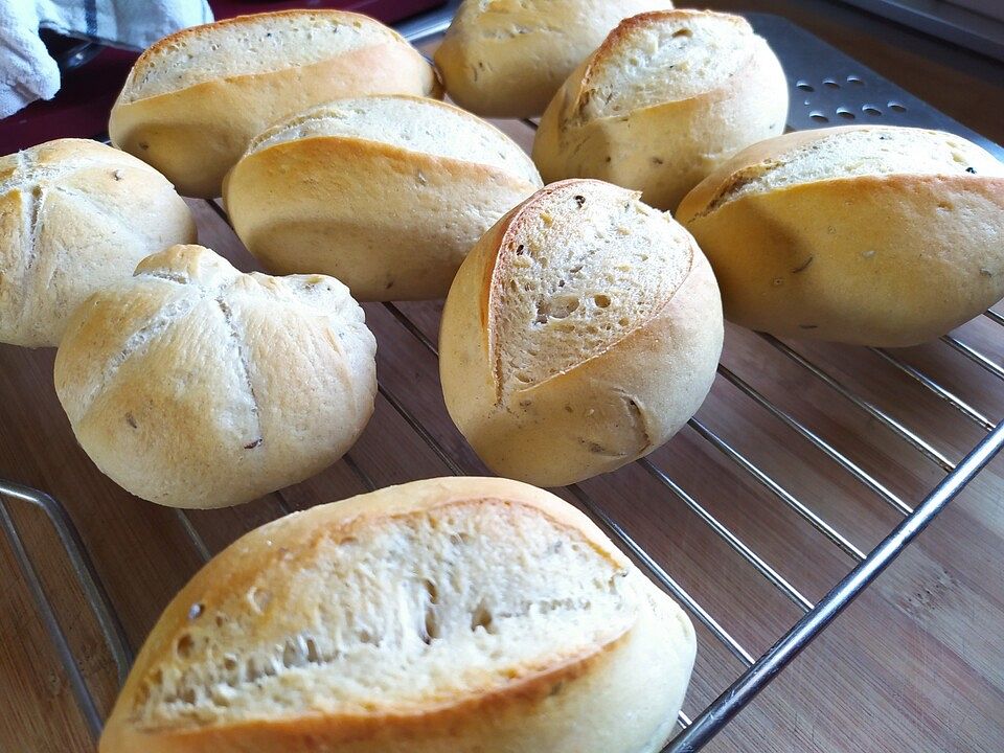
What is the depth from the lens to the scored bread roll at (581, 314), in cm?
20.7
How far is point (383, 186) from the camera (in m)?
0.25
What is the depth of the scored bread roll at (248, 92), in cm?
28.7
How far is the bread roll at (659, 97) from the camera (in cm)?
27.0
